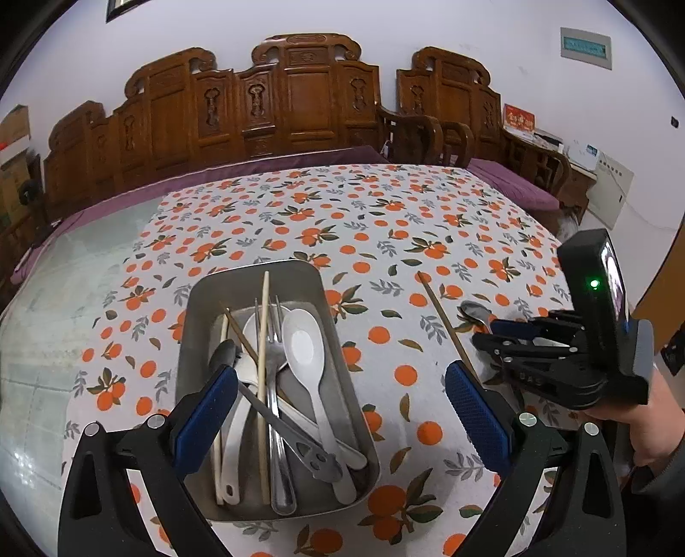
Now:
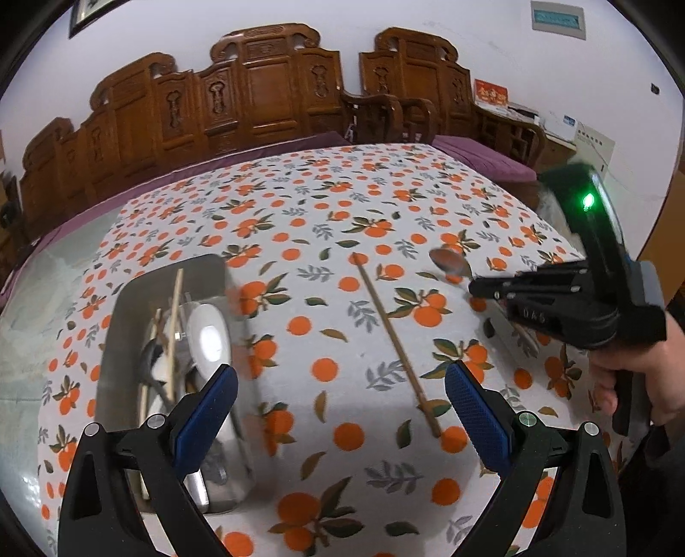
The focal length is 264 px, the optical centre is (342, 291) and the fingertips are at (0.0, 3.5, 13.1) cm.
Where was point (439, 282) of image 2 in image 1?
[491, 304]
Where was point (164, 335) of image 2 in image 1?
[245, 336]
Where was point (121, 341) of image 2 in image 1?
[192, 339]
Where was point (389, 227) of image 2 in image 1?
[445, 250]
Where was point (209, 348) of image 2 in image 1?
[300, 352]
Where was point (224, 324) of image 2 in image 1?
[321, 330]
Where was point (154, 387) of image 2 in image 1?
[240, 389]
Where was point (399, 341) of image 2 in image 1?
[465, 353]
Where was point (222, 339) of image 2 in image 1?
[316, 344]
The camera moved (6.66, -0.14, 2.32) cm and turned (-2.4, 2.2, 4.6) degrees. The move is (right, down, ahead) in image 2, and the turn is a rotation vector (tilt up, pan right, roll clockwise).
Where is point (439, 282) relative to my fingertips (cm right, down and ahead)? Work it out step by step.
Match in image 1: (491, 304)
Lens distortion: too large to triangulate
Depth ≈ 26.5 cm
Right of the camera ≈ 10.3 cm
Down from the camera ≈ -0.9 cm
From the fingertips = (right, down, depth) − fingertips = (10.3, -0.9, 26.5) − (0.0, 3.5, 13.1) = (10.3, -4.4, 13.4) cm
Between the fingers? no
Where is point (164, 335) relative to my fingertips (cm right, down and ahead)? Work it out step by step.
Match in image 1: (245, 336)
Lens distortion: too large to triangulate
Depth ≈ 19.7 cm
Right of the camera ≈ -16.1 cm
Down from the camera ≈ 3.9 cm
From the fingertips = (right, down, depth) − fingertips = (-16.1, 3.9, 19.7) − (0.0, 3.5, 13.1) = (-16.1, 0.4, 6.6) cm
Between the fingers? no
